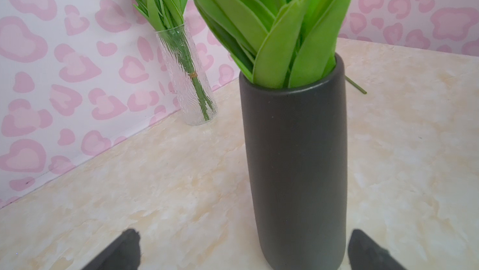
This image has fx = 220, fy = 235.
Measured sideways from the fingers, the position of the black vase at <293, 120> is 1.3 inches right.
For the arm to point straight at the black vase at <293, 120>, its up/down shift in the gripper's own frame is 1.1 inches up.
